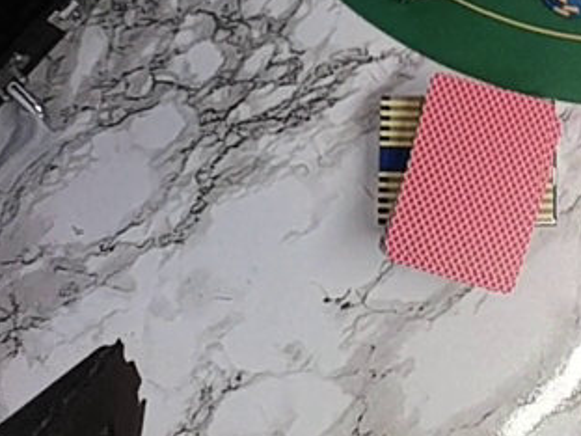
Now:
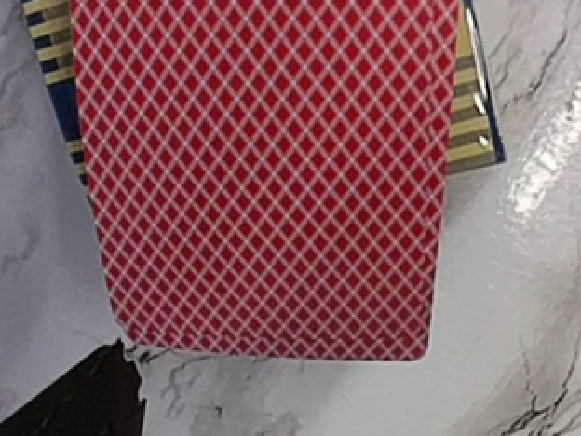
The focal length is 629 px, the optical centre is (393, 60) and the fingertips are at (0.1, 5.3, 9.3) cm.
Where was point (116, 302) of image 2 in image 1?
[390, 235]
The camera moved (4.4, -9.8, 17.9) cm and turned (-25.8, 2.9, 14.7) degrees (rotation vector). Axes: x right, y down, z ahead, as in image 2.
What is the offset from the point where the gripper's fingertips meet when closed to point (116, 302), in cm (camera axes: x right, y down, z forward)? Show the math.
Same point in image 1: (390, 235)
Lens distortion: noticeable, but triangulation still works here
With the camera's turn undone = (390, 235) rotated by (25.8, -2.9, -14.7) degrees = (366, -51)
Parallax in y = -51 - 302 = -353 px
Pixels from centre = -51 - 60 = -111 px
Depth = (focal length · move down - pixels from centre · move ahead) / parallax = (629 · (-9.8) - (-111) · 17.9) / (-353) = (-6164.2 - (-1986.9)) / (-353) = -4177.3 / (-353) = 11.8 cm
Right of the camera ≈ -5.9 cm
Down from the camera ≈ 5.1 cm
Offset = (right, down, depth) - fingertips = (-5.9, 5.1, 11.8) - (0.1, 5.3, 9.3) = (-6.0, -0.2, 2.5) cm
Between the fingers? no
